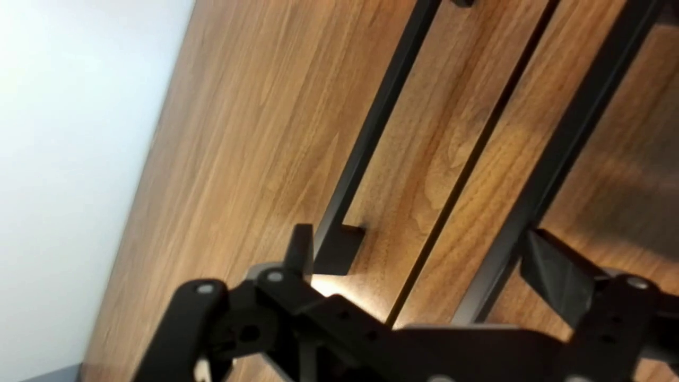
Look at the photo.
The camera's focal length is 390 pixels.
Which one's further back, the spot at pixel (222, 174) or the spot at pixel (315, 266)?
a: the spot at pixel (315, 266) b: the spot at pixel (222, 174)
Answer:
b
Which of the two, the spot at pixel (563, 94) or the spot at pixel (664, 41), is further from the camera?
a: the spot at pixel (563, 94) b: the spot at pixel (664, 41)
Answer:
a
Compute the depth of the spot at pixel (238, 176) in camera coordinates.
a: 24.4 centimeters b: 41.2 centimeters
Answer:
b
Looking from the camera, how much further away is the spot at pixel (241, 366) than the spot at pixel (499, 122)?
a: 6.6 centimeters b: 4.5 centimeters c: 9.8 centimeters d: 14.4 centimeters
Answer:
d
